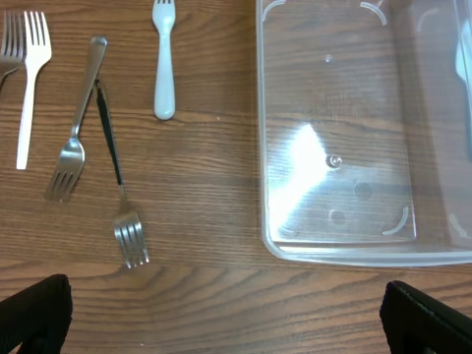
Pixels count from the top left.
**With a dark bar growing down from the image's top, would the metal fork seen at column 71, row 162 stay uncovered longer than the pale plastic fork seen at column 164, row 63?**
yes

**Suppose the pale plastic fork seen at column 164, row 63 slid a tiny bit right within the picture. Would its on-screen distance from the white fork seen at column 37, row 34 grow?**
yes

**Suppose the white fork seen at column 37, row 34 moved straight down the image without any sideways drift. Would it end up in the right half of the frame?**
no

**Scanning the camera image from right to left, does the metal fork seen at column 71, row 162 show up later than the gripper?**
yes

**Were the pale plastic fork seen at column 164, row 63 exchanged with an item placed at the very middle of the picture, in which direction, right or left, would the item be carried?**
left

